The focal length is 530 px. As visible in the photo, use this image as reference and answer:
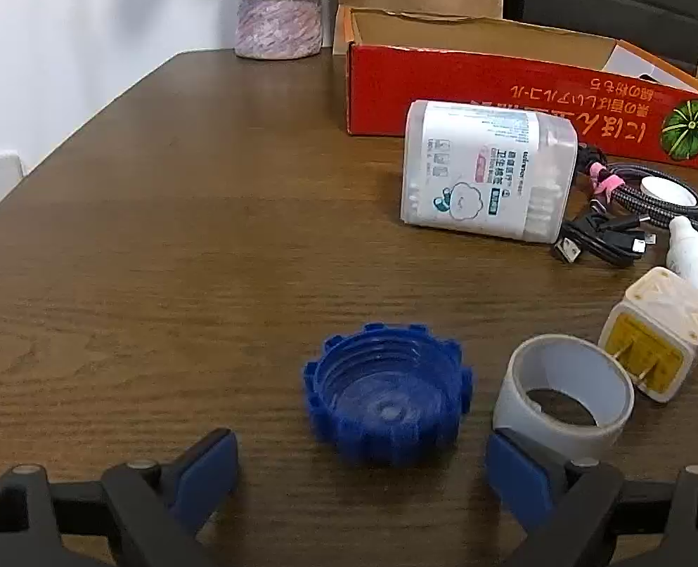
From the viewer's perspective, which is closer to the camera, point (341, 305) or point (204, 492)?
point (204, 492)

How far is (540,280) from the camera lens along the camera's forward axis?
0.797ft

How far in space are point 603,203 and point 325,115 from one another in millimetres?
235

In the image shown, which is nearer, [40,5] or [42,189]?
[42,189]

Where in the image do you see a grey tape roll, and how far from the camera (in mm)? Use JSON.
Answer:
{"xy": [563, 398], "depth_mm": 182}

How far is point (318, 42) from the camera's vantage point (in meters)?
0.602

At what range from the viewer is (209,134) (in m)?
0.388

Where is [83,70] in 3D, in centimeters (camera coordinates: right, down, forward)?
(-41.6, -33.7, 69.9)

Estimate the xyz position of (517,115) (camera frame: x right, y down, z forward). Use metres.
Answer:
(0.082, -0.083, 0.239)

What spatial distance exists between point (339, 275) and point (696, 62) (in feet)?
2.019

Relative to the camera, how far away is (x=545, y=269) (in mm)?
250

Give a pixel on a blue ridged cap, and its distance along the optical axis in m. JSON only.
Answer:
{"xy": [387, 391], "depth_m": 0.170}

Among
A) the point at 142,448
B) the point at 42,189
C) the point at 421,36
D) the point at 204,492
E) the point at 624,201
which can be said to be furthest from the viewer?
the point at 421,36

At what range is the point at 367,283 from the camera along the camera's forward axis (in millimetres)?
237

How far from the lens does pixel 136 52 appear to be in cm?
68.7

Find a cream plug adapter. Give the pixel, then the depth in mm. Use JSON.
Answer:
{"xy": [665, 331], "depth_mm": 168}

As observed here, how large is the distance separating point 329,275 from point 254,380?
7.1cm

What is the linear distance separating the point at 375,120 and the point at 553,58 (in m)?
0.318

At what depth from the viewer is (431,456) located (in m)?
0.163

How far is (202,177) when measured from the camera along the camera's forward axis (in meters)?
0.325
